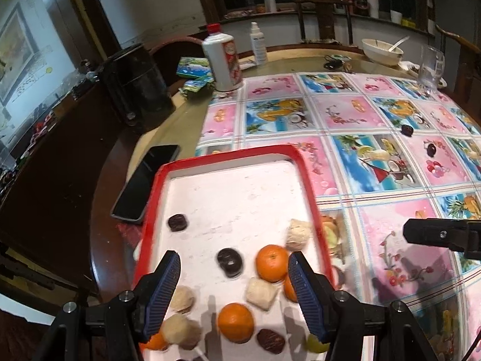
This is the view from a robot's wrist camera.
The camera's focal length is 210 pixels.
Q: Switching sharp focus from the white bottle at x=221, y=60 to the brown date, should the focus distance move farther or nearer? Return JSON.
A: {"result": "nearer"}
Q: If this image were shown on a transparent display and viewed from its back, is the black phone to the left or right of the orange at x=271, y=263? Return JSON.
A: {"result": "right"}
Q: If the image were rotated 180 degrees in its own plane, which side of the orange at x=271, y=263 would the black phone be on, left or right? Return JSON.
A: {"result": "right"}
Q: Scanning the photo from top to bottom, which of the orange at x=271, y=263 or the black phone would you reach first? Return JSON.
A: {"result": "the black phone"}
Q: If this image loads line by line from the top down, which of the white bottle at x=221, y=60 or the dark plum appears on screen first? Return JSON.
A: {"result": "the white bottle"}
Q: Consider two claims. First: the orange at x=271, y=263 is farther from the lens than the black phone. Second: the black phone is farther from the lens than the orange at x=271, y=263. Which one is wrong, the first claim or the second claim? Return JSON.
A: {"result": "the first claim"}
